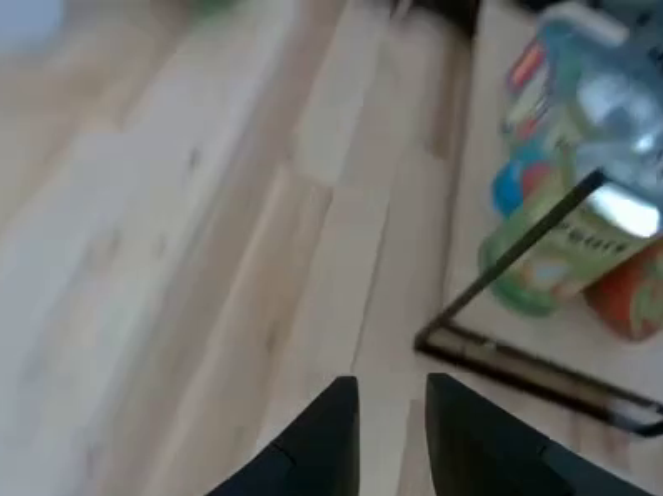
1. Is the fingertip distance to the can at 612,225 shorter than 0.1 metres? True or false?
false
